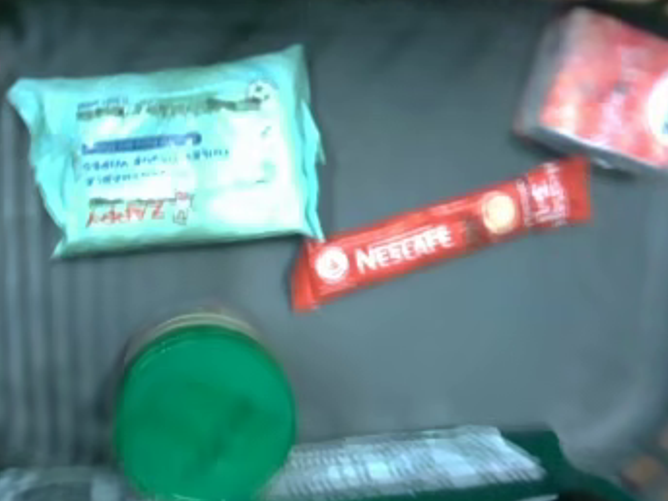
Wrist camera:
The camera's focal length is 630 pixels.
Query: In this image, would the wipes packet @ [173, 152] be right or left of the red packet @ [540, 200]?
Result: Left.
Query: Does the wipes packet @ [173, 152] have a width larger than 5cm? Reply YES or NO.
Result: YES.
